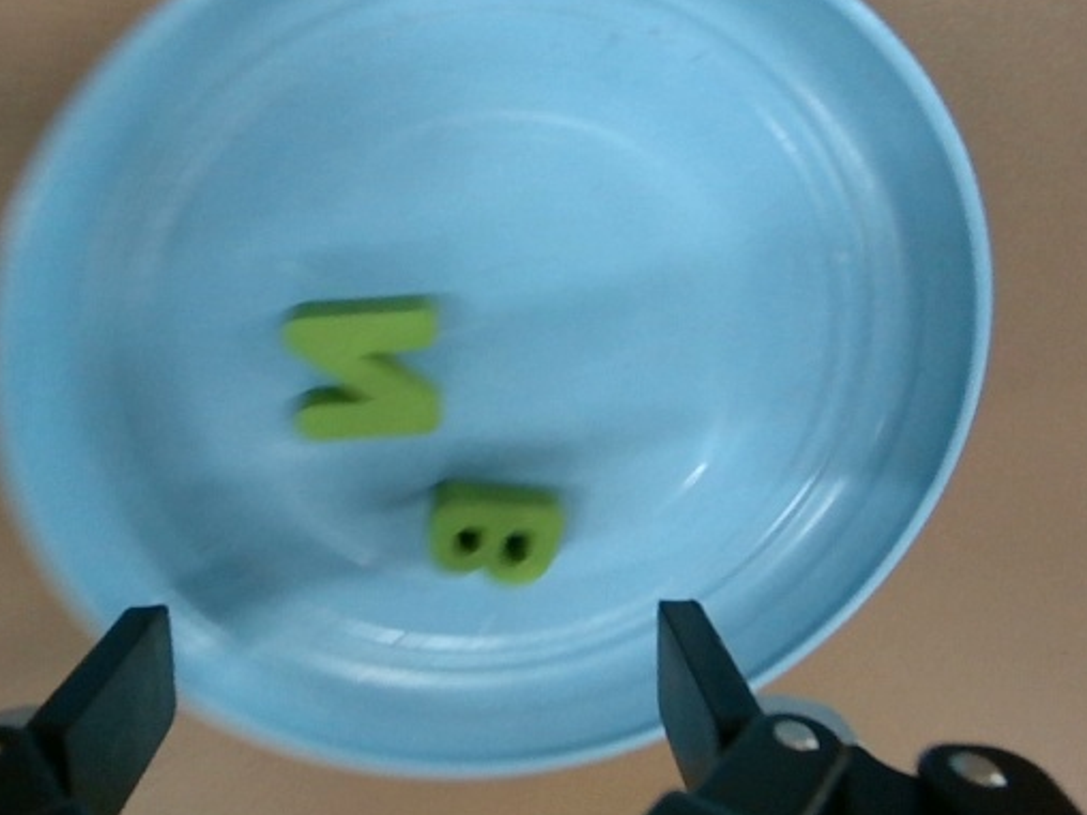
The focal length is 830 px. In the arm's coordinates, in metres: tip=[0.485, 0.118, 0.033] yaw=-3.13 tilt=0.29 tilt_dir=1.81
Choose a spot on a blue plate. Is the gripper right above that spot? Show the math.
Blue plate: pixel (572, 110)
Where the gripper would land: (411, 511)
Offset right in the picture ≈ 0.035 m
Offset up in the picture ≈ 0.093 m
Picture right, in the arm's axes = (cos(yaw), sin(yaw)) = (cos(-3.13), sin(-3.13)) = (-1.000, -0.012)
Picture up, in the arm's axes = (-sin(yaw), cos(yaw)) = (0.012, -1.000)
Move = offset right · picture right + offset up · picture up = 0.035 · (-1.000, -0.012) + 0.093 · (0.012, -1.000) = (-0.034, -0.093) m
Target = tip + move = (0.485, 0.118) + (-0.034, -0.093) = (0.451, 0.025) m
Distance to move = √((-0.034)² + (-0.093)²) = 0.099 m
Lined up (within 0.02 m)? 0.099 ≥ 0.02, so no
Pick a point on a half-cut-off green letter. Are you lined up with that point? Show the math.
Half-cut-off green letter: pixel (347, 339)
Where the gripper would land: (411, 511)
Offset right in the picture ≈ -0.011 m
Offset up in the picture ≈ 0.048 m
Picture right, in the arm's axes = (cos(yaw), sin(yaw)) = (cos(-3.13), sin(-3.13)) = (-1.000, -0.012)
Picture up, in the arm's axes = (-sin(yaw), cos(yaw)) = (0.012, -1.000)
Move = offset right · picture right + offset up · picture up = -0.011 · (-1.000, -0.012) + 0.048 · (0.012, -1.000) = (0.012, -0.048) m
Target = tip + move = (0.485, 0.118) + (0.012, -0.048) = (0.497, 0.070) m
Distance to move = √(0.012² + (-0.048)²) = 0.049 m
Lined up (within 0.02 m)? 0.049 ≥ 0.02, so no
